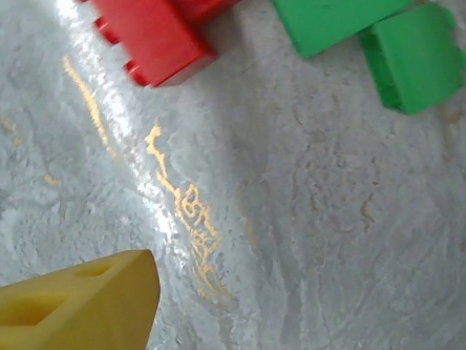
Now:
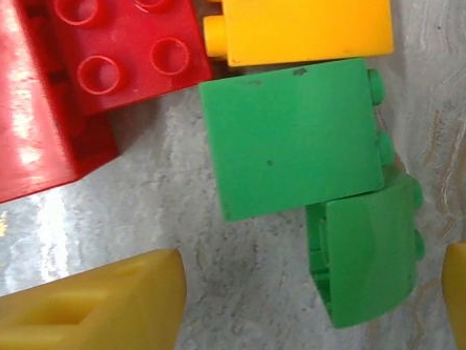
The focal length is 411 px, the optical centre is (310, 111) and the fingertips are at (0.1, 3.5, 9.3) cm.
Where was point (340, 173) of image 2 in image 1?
[378, 0]
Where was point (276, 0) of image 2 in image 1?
out of view
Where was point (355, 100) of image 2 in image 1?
out of view
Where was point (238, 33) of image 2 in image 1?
out of view
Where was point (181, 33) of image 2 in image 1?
out of view
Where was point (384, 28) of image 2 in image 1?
out of view
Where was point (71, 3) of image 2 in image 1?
out of view
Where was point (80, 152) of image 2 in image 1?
[196, 41]
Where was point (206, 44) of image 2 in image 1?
out of view
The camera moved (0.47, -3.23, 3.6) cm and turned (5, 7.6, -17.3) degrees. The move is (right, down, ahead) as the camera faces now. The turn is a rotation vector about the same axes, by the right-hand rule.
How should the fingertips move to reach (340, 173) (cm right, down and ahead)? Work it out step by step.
Same point in image 1: (378, 0)
Lens distortion: small
Without the rotation = (378, 0) rotated by (-5, -7.6, 17.3) degrees = (346, 55)
Parallax in y = 55 − 173 = -118 px
Pixels from centre = 55 − 111 = -56 px
Depth = (focal length × move down − pixels from centre × move ahead) / parallax = (411 × (-3.23) − (-56) × 3.6) / (-118) = (-1327.53 − (-201.6)) / (-118) = -1125.93 / (-118) = 9.5 cm
Right of the camera = (x − centre x) × depth / focal length = (340 − 310) × 9.5 / 411 = 0.7 cm
Down from the camera = (y − centre y) × depth / focal length = (173 − 111) × 9.5 / 411 = 1.4 cm
From the fingertips = (right, down, depth) − fingertips = (0.7, 1.4, 9.5) − (0.1, 3.5, 9.3) = (0.6, -2.1, 0.2) cm
Between the fingers? maybe
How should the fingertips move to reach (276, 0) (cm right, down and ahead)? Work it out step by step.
Same point in image 1: out of view, so can't triangulate
Depth by eye ≈ 9.1 cm
Right of the camera = (x − centre x) × depth / focal length = (276 − 310) × 9.1 / 411 = -0.8 cm
Down from the camera = (y − centre y) × depth / focal length = (0 − 111) × 9.1 / 411 = -2.5 cm
From the fingertips = (right, down, depth) − fingertips = (-0.8, -2.5, 9.1) − (0.1, 3.5, 9.3) = (-0.9, -6.0, -0.2) cm
Between the fingers? no
